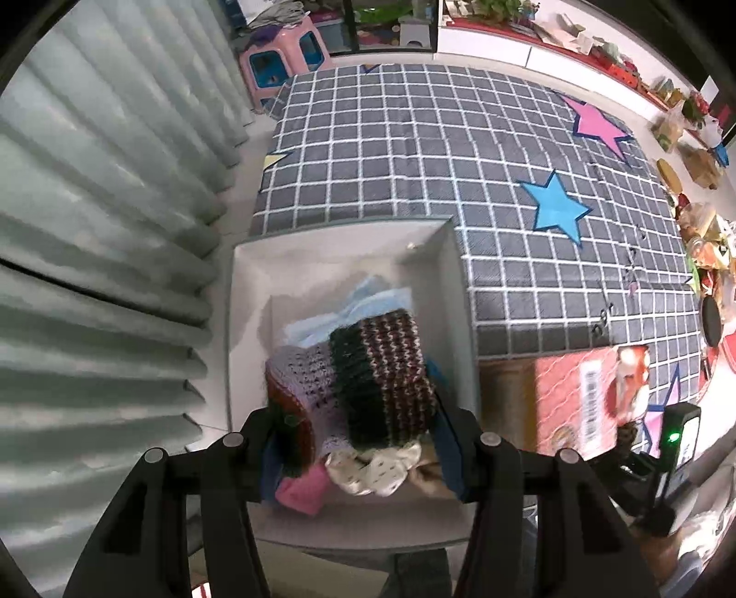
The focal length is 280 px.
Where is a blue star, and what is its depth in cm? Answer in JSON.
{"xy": [558, 210], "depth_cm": 30.7}
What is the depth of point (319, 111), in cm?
37.7
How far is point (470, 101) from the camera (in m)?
0.35
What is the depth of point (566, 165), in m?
0.32
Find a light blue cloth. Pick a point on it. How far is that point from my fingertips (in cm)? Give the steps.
Where the fingertips would meet: at (360, 387), depth ≈ 13.1 cm
Light blue cloth: at (359, 301), depth ≈ 26.3 cm
Ahead = object depth - fingertip depth = 26.3 - 13.1 = 13.2 cm
Right of the fingertips ≈ -0.2 cm
Down from the fingertips ≈ -4.5 cm
Straight-line distance = √(ahead² + right² + down²) = √(13.2² + (-0.2)² + (-4.5)²) = 13.9 cm
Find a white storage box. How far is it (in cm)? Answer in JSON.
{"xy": [297, 275], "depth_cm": 31.9}
